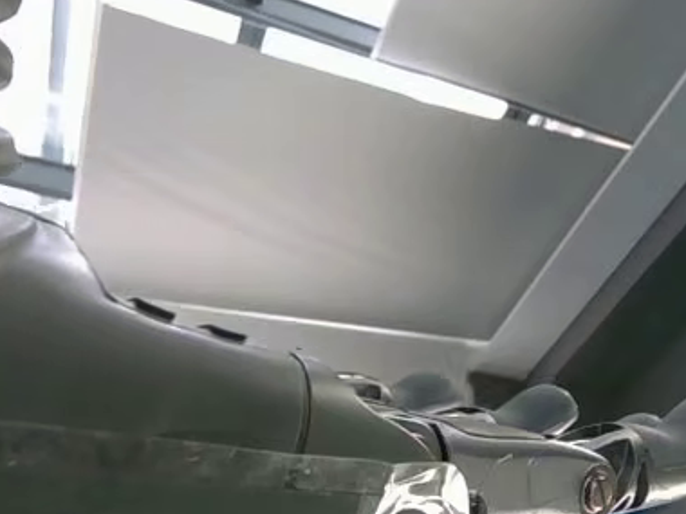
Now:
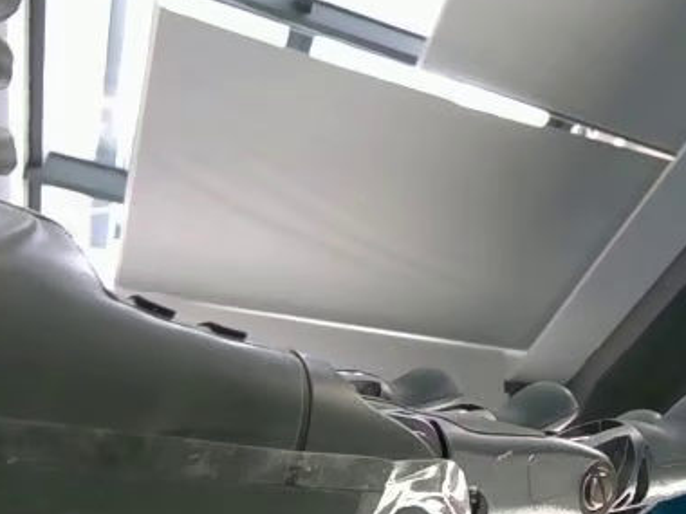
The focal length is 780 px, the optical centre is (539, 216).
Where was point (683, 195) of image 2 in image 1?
[639, 184]
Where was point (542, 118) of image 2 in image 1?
[499, 109]
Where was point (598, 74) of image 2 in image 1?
[553, 65]
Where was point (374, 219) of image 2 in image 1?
[331, 213]
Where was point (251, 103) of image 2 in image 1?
[202, 97]
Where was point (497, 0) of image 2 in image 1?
out of view
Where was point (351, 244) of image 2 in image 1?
[307, 239]
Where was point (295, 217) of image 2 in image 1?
[249, 212]
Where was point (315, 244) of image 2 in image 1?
[271, 239]
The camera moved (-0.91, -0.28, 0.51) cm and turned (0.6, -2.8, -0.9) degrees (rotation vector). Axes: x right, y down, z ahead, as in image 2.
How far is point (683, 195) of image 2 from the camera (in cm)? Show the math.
In image 1: (639, 184)
Lens distortion: small
Without the rotation = (639, 184) rotated by (-0.6, 2.8, 0.9) degrees = (678, 194)
Shift in x = 678 - 683 = -5 px, too small to triangulate
Depth by eye ≈ 215.8 cm
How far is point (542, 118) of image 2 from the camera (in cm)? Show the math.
In image 1: (499, 109)
Lens distortion: small
Without the rotation = (499, 109) rotated by (-0.6, 2.8, 0.9) degrees = (539, 117)
Shift in x = 539 - 542 = -3 px, too small to triangulate
Depth by eye ≈ 206.1 cm
